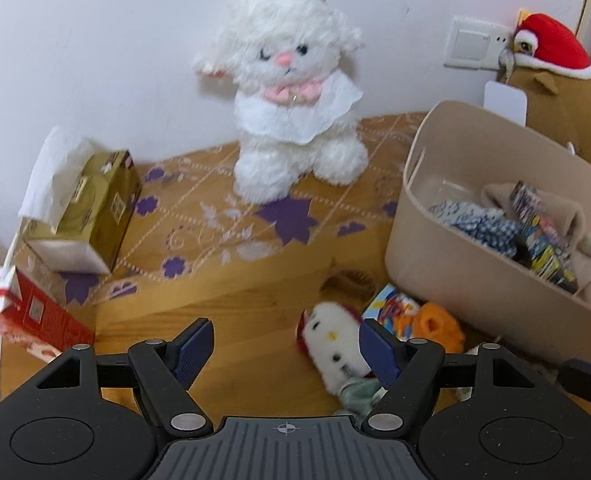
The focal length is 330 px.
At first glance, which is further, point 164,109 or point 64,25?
point 164,109

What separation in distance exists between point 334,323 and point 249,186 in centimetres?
17.2

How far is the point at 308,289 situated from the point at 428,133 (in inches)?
7.65

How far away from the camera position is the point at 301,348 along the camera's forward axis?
266mm

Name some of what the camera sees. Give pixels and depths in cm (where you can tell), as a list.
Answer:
- red carton [20, 310]: 16.8 cm
- red bow [301, 333]: 25.9 cm
- large white plush cat [293, 109]: 30.2 cm
- red hat [552, 45]
- orange sock [436, 328]: 23.8 cm
- gold tissue box [87, 212]: 28.1 cm

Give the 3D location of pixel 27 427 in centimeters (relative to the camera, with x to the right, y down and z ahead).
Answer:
(-5.6, 4.0, 4.5)

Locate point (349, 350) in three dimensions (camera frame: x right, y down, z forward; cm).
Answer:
(3.8, 7.7, 22.5)

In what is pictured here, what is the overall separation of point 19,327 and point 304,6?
1.117ft

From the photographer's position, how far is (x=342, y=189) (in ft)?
1.258

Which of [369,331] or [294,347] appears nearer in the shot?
[369,331]

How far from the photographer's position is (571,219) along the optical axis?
0.819 feet

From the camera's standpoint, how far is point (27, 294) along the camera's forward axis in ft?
0.582

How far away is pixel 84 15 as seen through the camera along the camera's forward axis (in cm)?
22.3

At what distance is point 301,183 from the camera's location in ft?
1.274

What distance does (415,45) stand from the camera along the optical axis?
0.389 meters

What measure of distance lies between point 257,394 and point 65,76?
370 mm

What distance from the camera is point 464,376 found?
0.083 meters

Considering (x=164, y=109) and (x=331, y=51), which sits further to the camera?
(x=164, y=109)
